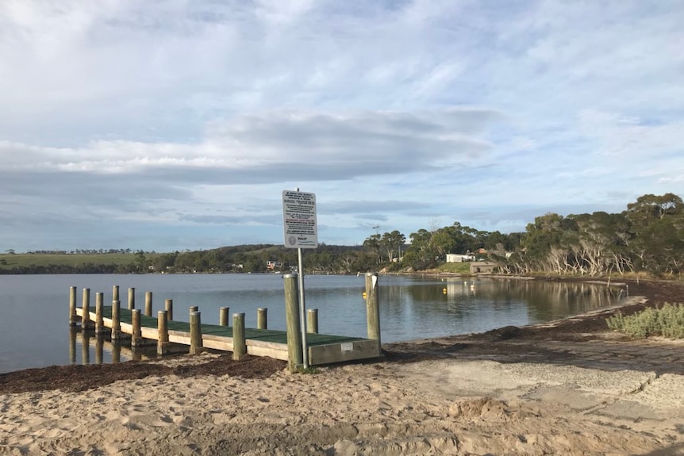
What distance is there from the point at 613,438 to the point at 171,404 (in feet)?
17.9

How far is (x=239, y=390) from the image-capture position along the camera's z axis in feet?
27.3

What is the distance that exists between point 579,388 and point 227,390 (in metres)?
5.29

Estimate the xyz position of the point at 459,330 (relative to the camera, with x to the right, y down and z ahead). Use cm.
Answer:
(539, 469, 2448)

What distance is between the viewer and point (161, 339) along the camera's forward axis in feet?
57.8

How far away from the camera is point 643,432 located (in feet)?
18.5

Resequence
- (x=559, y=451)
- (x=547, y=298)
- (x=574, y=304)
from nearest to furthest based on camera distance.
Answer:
1. (x=559, y=451)
2. (x=574, y=304)
3. (x=547, y=298)

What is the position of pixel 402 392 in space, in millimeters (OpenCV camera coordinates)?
(886, 2408, 7805)

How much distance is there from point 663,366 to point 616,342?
477 cm

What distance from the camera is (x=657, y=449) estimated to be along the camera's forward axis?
5.07 meters

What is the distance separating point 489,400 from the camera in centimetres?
657

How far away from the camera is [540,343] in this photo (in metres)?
15.2

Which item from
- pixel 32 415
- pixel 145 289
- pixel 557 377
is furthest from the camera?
pixel 145 289

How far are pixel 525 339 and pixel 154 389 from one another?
479 inches

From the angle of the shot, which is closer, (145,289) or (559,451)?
(559,451)

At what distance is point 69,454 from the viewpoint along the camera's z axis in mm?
5281

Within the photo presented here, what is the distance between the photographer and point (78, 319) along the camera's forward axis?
29.4m

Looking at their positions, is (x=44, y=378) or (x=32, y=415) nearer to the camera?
(x=32, y=415)

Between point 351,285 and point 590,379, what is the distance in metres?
69.9

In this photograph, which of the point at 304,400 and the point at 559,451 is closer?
the point at 559,451

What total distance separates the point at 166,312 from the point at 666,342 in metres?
14.9

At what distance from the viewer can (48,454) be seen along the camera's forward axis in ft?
17.5

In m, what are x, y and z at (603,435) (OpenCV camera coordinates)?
(2.67, 2.12, 5.45)
